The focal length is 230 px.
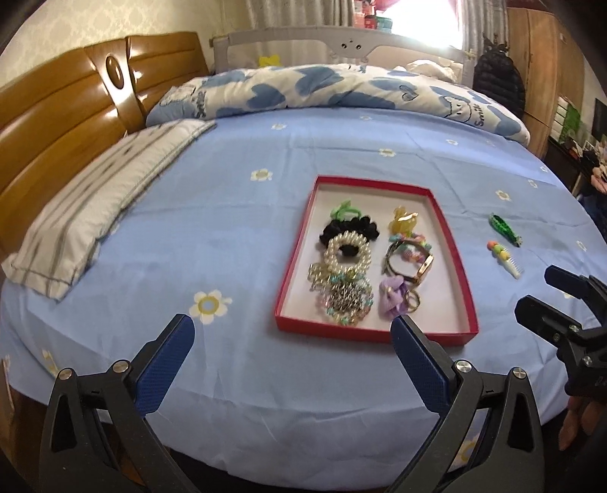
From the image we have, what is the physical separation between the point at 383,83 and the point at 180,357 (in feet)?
3.506

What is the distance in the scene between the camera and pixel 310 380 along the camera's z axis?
187mm

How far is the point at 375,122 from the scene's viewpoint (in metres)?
0.689

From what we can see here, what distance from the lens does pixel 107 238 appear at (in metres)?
0.352

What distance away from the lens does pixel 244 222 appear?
35.6 centimetres

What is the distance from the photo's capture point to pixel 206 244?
325 mm

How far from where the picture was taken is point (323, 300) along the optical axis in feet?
0.814

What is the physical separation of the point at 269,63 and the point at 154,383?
5.908ft

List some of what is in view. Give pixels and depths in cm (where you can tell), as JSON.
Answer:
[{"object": "black scrunchie", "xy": [349, 227]}, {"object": "headboard", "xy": [61, 125]}, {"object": "yellow clip", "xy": [404, 222], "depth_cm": 30.7}, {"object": "purple bow", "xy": [392, 298], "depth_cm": 22.5}, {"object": "duvet", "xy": [341, 88], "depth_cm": 75.4}, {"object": "tray", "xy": [457, 265], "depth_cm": 24.3}]

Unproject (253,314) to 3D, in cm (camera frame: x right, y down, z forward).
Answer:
(-4.2, 6.8, 24.0)

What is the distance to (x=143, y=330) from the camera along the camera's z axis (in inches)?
8.81

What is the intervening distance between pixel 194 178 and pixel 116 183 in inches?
7.58

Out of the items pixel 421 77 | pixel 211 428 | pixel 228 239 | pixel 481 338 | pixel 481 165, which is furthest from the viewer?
pixel 421 77

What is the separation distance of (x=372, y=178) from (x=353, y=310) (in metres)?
0.303

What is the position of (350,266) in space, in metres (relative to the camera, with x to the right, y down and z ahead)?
(0.070, 0.021, 0.282)

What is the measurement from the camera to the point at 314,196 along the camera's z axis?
380 mm

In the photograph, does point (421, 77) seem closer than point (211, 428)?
No

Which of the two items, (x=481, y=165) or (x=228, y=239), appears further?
(x=481, y=165)
